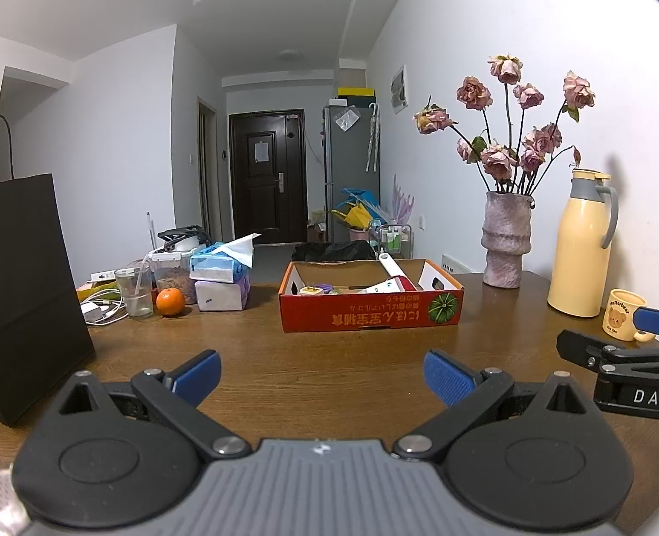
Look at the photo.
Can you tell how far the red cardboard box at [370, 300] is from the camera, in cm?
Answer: 53.0 cm.
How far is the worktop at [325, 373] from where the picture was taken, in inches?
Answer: 16.8 in.
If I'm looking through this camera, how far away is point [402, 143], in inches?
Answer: 92.9 in.
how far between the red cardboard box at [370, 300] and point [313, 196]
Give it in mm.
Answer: 4494 mm.
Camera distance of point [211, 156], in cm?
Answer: 388.3 cm.
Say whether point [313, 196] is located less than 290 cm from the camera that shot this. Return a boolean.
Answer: False
